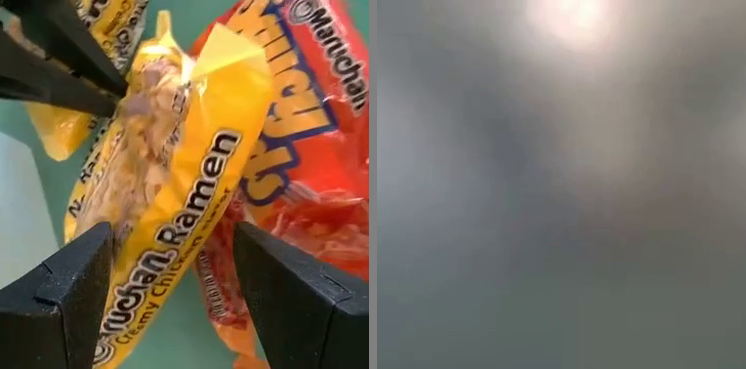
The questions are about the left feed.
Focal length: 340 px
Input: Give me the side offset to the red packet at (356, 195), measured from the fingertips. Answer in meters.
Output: Best guess: 0.053 m to the right.
